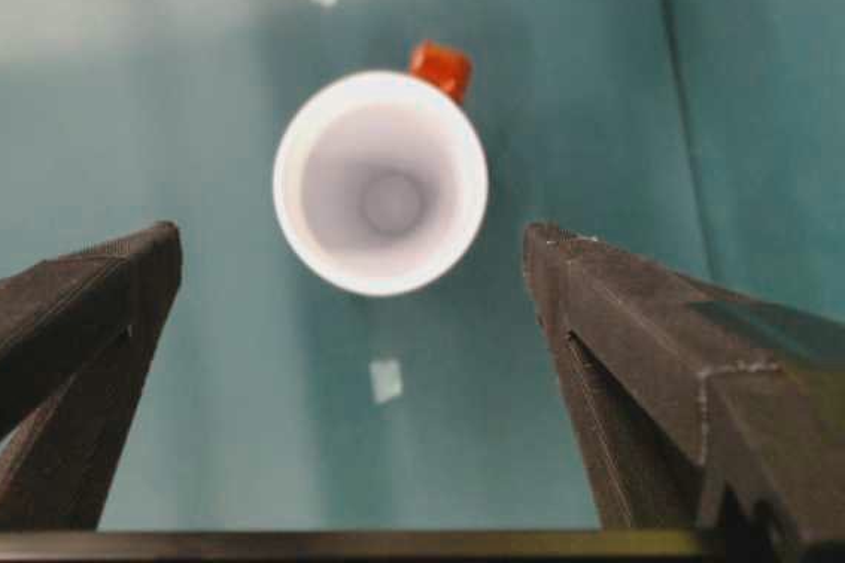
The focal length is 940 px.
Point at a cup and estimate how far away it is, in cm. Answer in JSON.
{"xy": [379, 175], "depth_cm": 41.3}
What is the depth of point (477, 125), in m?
0.428
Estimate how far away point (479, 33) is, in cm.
43.0
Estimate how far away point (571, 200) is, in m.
0.425
